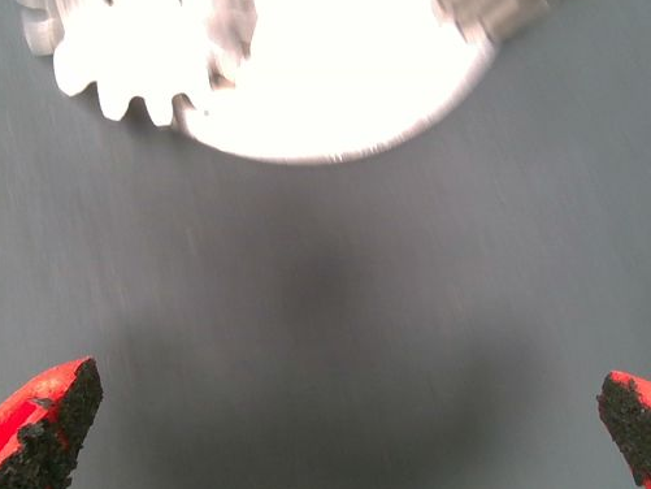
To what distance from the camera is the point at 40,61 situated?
0.133 meters

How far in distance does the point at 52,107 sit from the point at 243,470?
0.120 metres

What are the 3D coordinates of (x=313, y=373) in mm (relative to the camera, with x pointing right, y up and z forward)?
(-4, -40, 157)

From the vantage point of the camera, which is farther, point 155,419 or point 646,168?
point 646,168

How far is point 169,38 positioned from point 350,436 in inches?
5.05

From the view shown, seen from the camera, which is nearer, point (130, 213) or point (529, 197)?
point (130, 213)

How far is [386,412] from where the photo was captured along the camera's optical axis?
164 mm

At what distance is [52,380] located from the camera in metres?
0.084

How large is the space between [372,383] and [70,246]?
0.326ft

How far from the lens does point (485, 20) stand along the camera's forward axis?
0.501 ft

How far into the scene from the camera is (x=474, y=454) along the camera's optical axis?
0.561 ft

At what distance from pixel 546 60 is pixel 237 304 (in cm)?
12.3

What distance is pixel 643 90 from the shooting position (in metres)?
0.172

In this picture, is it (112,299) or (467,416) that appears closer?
(112,299)

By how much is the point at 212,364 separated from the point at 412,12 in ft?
0.392

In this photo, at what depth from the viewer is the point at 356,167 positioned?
0.153m

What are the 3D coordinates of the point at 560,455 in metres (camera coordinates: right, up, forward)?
(0.083, -0.074, 0.178)

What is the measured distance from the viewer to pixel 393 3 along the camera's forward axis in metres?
0.149

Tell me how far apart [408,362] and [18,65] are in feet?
0.464

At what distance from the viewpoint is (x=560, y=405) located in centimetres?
17.6

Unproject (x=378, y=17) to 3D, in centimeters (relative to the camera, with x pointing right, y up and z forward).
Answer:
(1.5, 6.5, 14.8)
